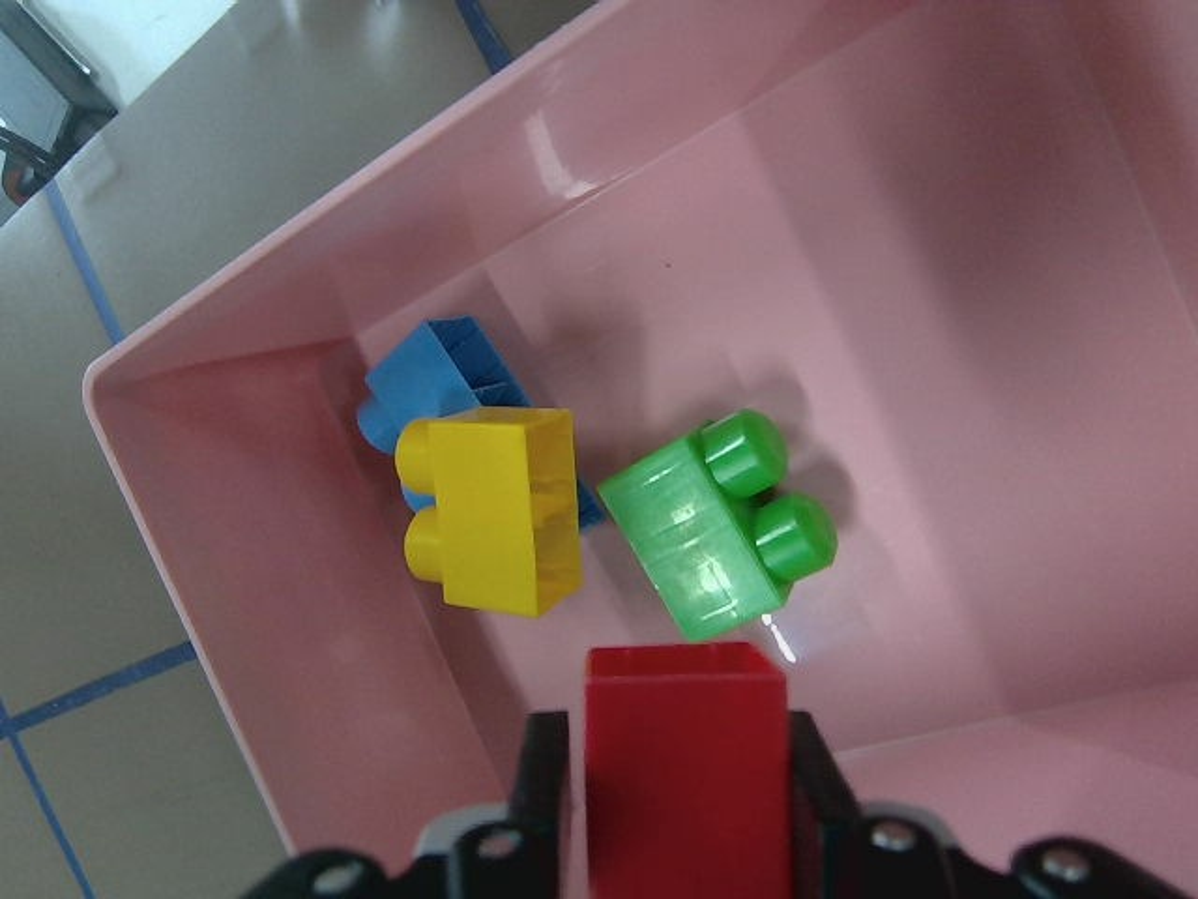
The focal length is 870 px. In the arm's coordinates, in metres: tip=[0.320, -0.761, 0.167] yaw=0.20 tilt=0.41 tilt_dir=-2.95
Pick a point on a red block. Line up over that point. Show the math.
Red block: at (687, 738)
Going straight down, the gripper lands at: (666, 763)
Offset right in the picture ~ 0.009 m
Offset up in the picture ~ 0.013 m
Picture right, in the arm's axes = (cos(yaw), sin(yaw)) = (cos(0.20), sin(0.20)) = (0.980, 0.199)
Picture up, in the arm's axes = (-sin(yaw), cos(yaw)) = (-0.199, 0.980)
Move = offset right * picture right + offset up * picture up = 0.009 * (0.980, 0.199) + 0.013 * (-0.199, 0.980) = (0.006, 0.015) m
Target = tip + move = (0.320, -0.761) + (0.006, 0.015) = (0.326, -0.746) m
Distance to move = sqrt(0.006**2 + 0.015**2) = 0.016 m
Lined up already (within 0.02 m)? 0.016 < 0.02, so yes
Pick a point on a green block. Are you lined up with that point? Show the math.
Green block: at (725, 547)
Going straight down, the gripper lands at: (666, 763)
Offset right in the picture ~ -0.025 m (as if seen from straight overhead; perspective puts the point's pixel right of the landing spot)
Offset up in the picture ~ 0.012 m
Picture right, in the arm's axes = (cos(yaw), sin(yaw)) = (cos(0.20), sin(0.20)) = (0.980, 0.199)
Picture up, in the arm's axes = (-sin(yaw), cos(yaw)) = (-0.199, 0.980)
Move = offset right * picture right + offset up * picture up = -0.025 * (0.980, 0.199) + 0.012 * (-0.199, 0.980) = (-0.027, 0.007) m
Target = tip + move = (0.320, -0.761) + (-0.027, 0.007) = (0.293, -0.754) m
Distance to move = sqrt((-0.027)**2 + 0.007**2) = 0.028 m
Lined up (within 0.02 m)? 0.028 >= 0.02, so no
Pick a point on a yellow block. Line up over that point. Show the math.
Yellow block: at (496, 542)
Going straight down, the gripper lands at: (666, 763)
Offset right in the picture ~ -0.093 m
Offset up in the picture ~ 0.016 m
Picture right, in the arm's axes = (cos(yaw), sin(yaw)) = (cos(0.20), sin(0.20)) = (0.980, 0.199)
Picture up, in the arm's axes = (-sin(yaw), cos(yaw)) = (-0.199, 0.980)
Move = offset right * picture right + offset up * picture up = -0.093 * (0.980, 0.199) + 0.016 * (-0.199, 0.980) = (-0.094, -0.003) m
Target = tip + move = (0.320, -0.761) + (-0.094, -0.003) = (0.226, -0.764) m
Distance to move = sqrt((-0.094)**2 + (-0.003)**2) = 0.094 m
Lined up already (within 0.02 m)? 0.094 >= 0.02, so no
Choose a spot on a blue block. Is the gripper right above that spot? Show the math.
Blue block: at (446, 369)
Going straight down, the gripper lands at: (666, 763)
Offset right in the picture ~ -0.128 m
Offset up in the picture ~ 0.071 m
Picture right, in the arm's axes = (cos(yaw), sin(yaw)) = (cos(0.20), sin(0.20)) = (0.980, 0.199)
Picture up, in the arm's axes = (-sin(yaw), cos(yaw)) = (-0.199, 0.980)
Move = offset right * picture right + offset up * picture up = -0.128 * (0.980, 0.199) + 0.071 * (-0.199, 0.980) = (-0.140, 0.044) m
Target = tip + move = (0.320, -0.761) + (-0.140, 0.044) = (0.180, -0.717) m
Distance to move = sqrt((-0.140)**2 + 0.044**2) = 0.147 m
Lined up (within 0.02 m)? 0.147 >= 0.02, so no
